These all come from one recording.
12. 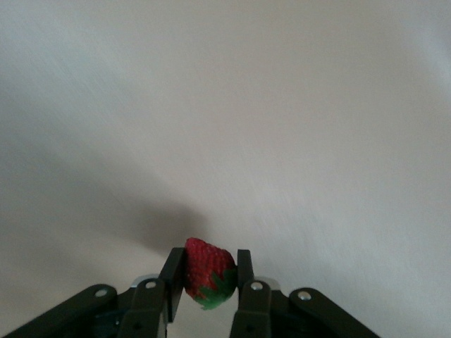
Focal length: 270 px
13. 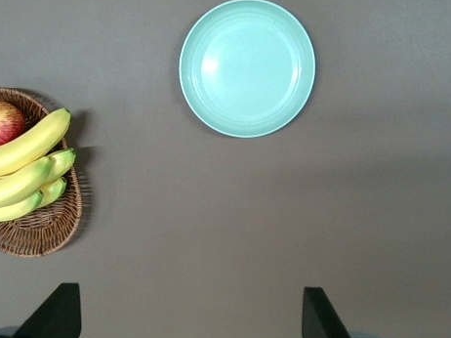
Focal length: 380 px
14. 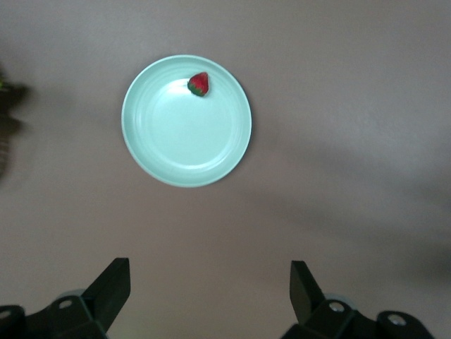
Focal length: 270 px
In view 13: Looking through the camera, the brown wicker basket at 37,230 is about 0.635 metres away.
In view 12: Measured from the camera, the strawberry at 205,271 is 0.137 metres away.
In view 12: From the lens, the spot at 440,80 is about 0.223 metres away.
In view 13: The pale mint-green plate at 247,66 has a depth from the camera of 0.571 metres.
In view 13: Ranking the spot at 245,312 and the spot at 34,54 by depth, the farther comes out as the spot at 245,312.
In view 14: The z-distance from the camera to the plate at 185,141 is 0.444 metres.
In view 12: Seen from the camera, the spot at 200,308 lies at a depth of 0.195 metres.
